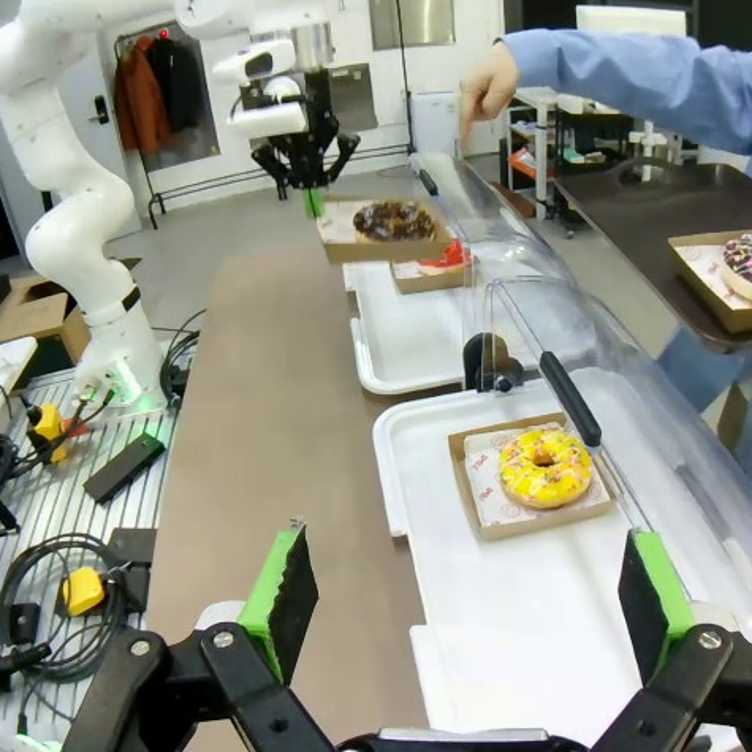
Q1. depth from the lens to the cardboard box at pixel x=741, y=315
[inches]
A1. 14.7 in

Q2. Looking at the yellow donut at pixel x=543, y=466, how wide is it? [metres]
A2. 0.089 m

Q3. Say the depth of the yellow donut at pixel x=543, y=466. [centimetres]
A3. 56.3 cm

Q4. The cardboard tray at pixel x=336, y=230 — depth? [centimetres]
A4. 62.8 cm

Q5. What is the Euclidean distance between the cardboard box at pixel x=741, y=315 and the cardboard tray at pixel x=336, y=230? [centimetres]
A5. 44.1 cm

